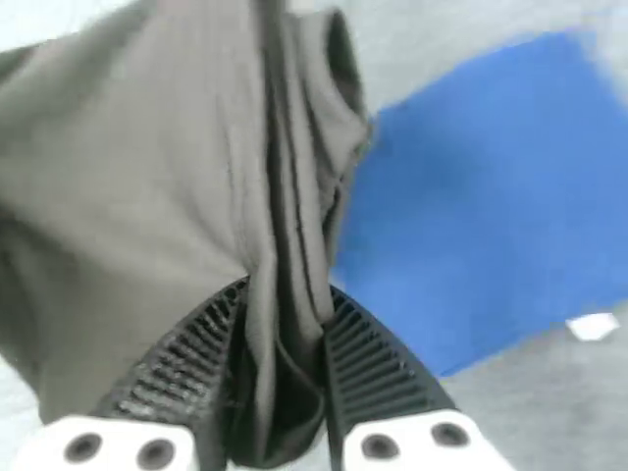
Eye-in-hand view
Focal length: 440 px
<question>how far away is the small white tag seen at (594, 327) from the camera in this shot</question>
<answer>That's 24.5 centimeters.</answer>
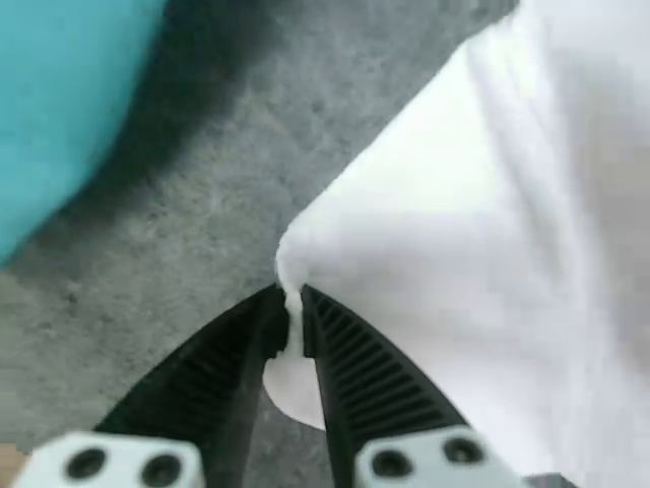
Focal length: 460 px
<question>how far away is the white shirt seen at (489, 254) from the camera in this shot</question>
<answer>That's 12.2 centimeters.</answer>
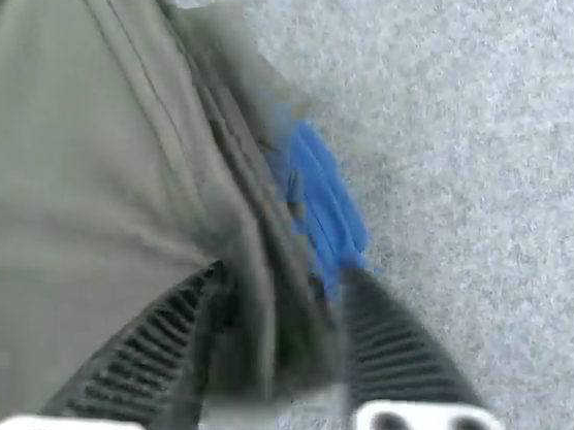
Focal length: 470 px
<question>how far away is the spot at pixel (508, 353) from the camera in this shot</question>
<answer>That's 25.1 centimeters.</answer>
